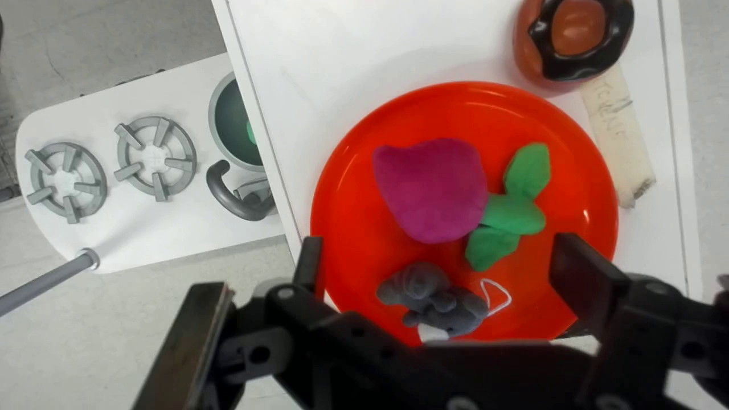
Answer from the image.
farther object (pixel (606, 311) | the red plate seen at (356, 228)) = red plate seen at (356, 228)
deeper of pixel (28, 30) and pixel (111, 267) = pixel (28, 30)
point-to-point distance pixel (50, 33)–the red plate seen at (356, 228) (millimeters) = 1246
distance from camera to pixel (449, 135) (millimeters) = 258
